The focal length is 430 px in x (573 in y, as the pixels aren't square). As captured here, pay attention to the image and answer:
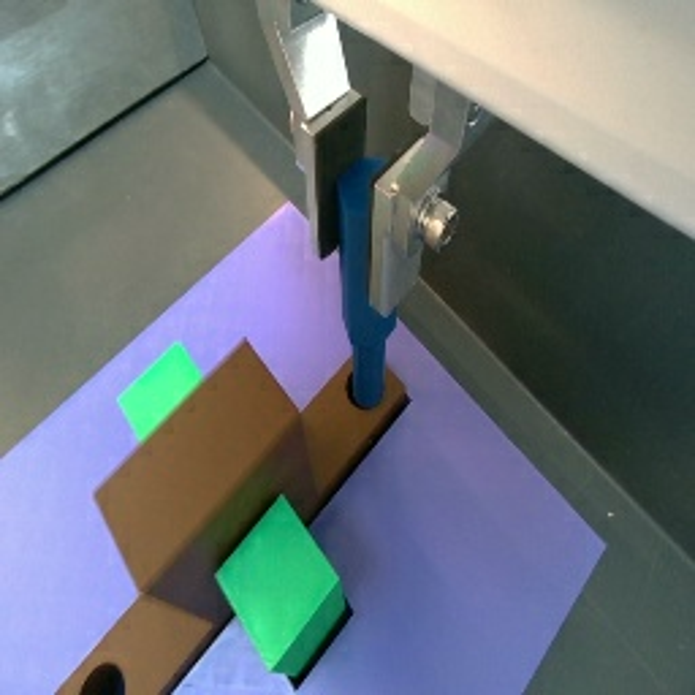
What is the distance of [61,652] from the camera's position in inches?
7.23

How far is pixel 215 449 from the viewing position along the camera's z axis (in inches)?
5.23

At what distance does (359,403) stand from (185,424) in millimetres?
95

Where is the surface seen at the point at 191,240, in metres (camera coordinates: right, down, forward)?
(-0.121, -0.066, 0.346)

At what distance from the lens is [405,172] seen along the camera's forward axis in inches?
4.39

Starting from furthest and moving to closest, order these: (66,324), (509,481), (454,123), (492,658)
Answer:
(66,324) → (509,481) → (492,658) → (454,123)

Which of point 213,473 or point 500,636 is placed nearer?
point 213,473

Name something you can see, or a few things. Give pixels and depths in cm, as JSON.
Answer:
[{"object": "peg", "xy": [367, 332], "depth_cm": 17.0}, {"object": "board", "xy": [202, 503], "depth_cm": 12.6}]

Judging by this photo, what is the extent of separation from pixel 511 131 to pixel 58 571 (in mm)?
286

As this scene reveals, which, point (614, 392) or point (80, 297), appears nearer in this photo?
point (614, 392)

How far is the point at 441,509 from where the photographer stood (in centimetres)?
20.0

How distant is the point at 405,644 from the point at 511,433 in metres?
0.133

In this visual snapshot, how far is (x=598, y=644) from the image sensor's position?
22.1 centimetres

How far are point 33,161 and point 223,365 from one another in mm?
363

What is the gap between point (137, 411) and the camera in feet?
0.549

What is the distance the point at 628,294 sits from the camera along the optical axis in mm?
216

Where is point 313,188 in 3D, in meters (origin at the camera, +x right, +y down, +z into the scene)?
(-0.008, -0.038, 0.136)

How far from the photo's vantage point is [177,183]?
0.372 meters
